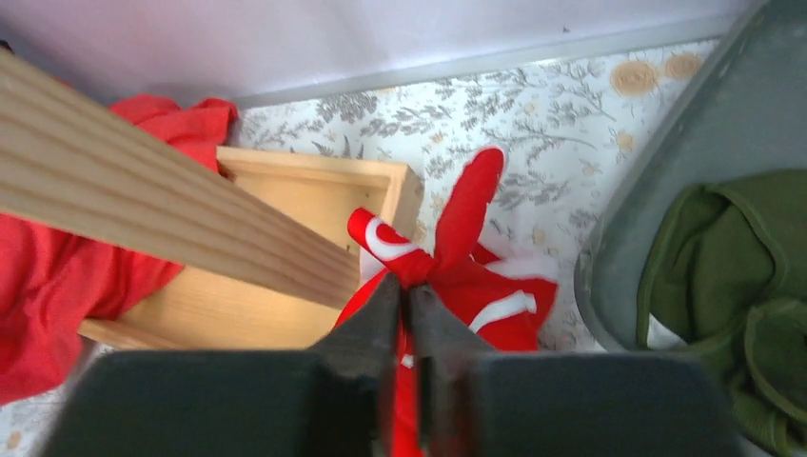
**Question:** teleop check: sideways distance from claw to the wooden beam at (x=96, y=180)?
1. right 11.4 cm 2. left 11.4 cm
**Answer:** 2

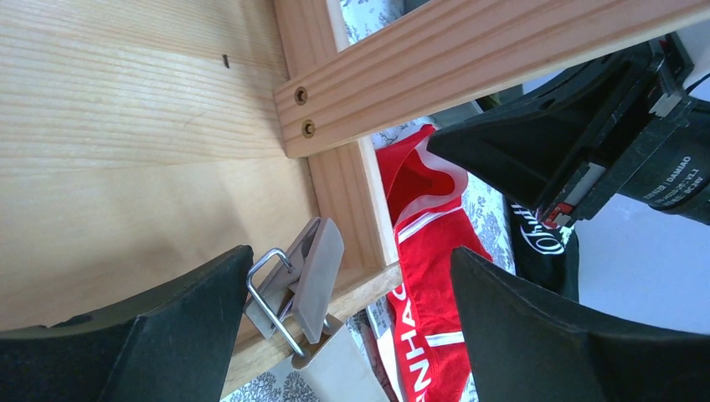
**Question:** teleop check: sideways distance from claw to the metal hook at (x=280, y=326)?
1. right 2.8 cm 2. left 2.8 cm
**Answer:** 2

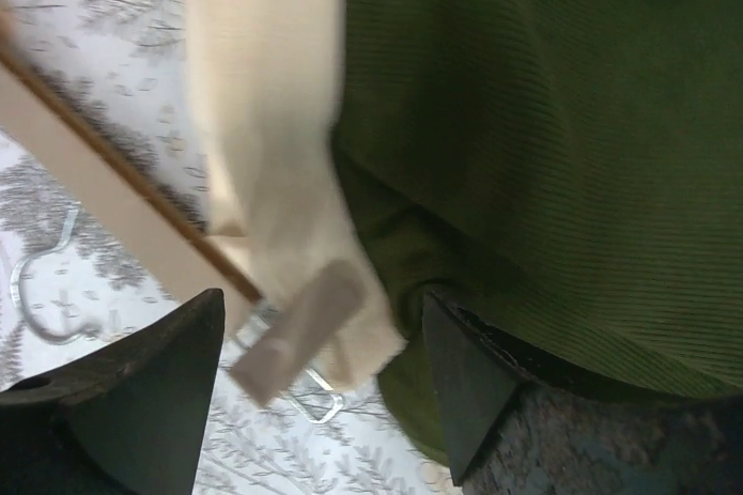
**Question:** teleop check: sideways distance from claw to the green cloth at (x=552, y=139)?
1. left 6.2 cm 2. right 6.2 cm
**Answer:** 2

